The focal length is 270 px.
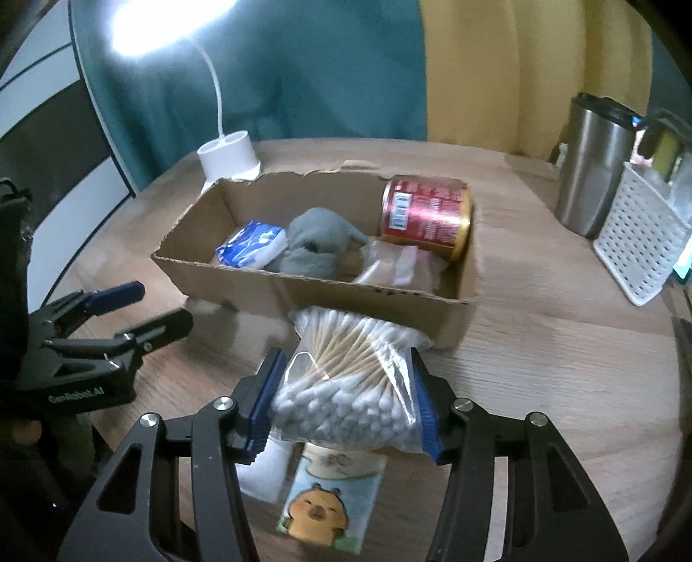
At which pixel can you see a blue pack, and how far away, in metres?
(253, 244), 0.223 metres

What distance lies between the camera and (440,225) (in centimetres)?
17.2

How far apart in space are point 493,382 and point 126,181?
0.799 m

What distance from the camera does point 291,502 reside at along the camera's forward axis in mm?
108

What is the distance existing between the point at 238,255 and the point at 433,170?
0.941 ft

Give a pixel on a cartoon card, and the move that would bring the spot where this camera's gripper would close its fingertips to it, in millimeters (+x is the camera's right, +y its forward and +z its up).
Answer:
[329,502], offset (-7, -23, -77)

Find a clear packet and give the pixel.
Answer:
(398, 264)

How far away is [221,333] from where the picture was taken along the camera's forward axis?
0.215 metres

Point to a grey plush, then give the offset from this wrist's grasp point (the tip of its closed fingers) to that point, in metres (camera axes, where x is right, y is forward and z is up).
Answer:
[316,247], offset (-0.020, 0.076, 0.066)

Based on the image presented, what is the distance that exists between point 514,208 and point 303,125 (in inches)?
16.37

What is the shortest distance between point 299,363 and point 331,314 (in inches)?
1.40

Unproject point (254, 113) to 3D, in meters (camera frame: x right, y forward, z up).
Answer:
(-0.186, 0.464, 0.366)

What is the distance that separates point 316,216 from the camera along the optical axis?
0.733 feet

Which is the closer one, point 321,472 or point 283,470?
point 321,472

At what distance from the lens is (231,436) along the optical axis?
65mm

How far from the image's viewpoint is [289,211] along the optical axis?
268 mm

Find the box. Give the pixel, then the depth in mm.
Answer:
(346, 298), 148 mm

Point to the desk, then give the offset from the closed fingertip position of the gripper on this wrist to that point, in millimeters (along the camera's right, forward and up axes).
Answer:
(562, 368), offset (169, 16, -27)

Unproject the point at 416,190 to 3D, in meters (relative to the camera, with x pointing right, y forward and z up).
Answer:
(0.053, 0.178, 0.068)

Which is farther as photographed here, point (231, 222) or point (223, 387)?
point (231, 222)

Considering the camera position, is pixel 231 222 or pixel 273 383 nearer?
pixel 273 383

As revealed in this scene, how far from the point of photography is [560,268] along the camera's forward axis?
202mm

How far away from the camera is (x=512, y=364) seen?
16.0cm
